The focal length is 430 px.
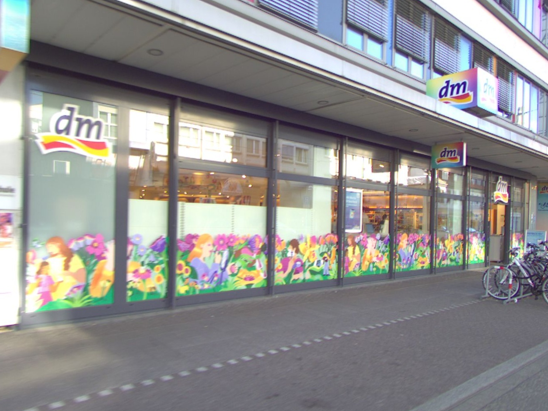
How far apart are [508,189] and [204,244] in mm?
13051

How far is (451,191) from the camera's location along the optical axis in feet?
47.6

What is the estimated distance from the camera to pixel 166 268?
21.5 feet

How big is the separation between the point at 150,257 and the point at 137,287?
46 centimetres

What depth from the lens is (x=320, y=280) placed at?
353 inches

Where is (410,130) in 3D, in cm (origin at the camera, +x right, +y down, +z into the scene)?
(314, -167, 1039)

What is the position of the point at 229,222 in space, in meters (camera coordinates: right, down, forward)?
(-0.78, 0.29, 7.49)

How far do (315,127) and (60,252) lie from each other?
5.48m

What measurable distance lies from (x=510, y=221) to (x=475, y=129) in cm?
771

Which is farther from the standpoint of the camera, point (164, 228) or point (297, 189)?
point (297, 189)

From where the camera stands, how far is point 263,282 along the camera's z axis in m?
7.91

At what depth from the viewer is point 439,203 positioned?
40.5 feet

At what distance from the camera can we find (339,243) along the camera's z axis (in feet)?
31.1

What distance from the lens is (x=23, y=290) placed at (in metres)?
5.06

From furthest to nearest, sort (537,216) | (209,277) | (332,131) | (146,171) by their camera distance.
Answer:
(537,216) > (146,171) > (332,131) > (209,277)

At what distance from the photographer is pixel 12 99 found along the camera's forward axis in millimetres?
5052

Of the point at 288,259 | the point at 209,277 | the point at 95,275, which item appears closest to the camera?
the point at 95,275

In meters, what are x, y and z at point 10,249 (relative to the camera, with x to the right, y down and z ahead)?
(-3.20, 0.51, 5.03)

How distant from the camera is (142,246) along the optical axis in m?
6.26

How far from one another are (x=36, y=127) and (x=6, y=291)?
198cm

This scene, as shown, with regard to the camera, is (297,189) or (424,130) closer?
(297,189)

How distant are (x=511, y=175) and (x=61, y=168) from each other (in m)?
15.6

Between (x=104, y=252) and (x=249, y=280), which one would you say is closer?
(x=104, y=252)
